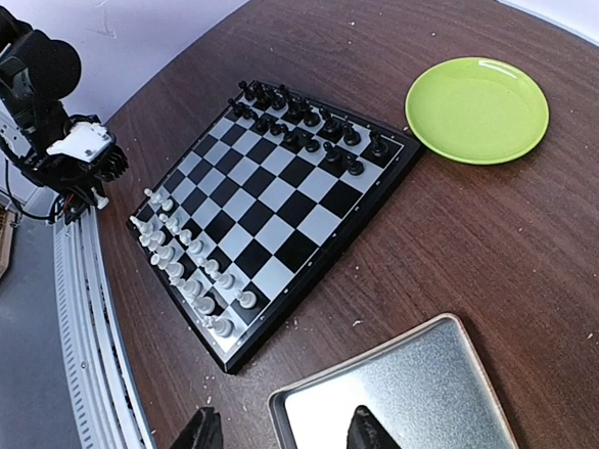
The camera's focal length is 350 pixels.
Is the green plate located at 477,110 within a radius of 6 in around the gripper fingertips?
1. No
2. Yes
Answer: 1
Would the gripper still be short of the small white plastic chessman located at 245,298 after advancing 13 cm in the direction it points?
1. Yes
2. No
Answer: 1
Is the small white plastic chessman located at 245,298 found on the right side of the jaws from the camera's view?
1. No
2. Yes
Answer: 1
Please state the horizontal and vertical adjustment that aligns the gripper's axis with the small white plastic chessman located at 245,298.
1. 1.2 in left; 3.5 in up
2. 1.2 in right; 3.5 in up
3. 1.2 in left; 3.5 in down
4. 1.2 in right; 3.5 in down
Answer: 3
